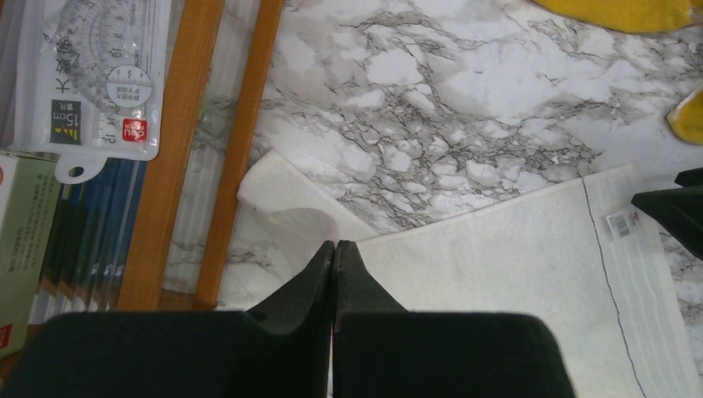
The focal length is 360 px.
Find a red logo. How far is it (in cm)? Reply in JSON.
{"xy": [133, 124], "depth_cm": 20.5}
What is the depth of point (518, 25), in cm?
38.5
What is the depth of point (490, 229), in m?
0.39
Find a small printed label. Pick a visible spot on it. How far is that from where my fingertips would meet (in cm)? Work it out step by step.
Where the fingertips would meet: pixel (337, 248), depth ≈ 14.9 cm
Small printed label: pixel (623, 221), depth ≈ 39.5 cm
Forward = object depth − fingertip depth = 39.5 − 14.9 = 24.6 cm
Right of the fingertips ≈ 30.6 cm
Down from the fingertips ≈ 0.2 cm
Straight-line distance = √(forward² + right² + down²) = √(24.6² + 30.6² + 0.2²) = 39.3 cm
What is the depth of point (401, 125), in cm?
37.8
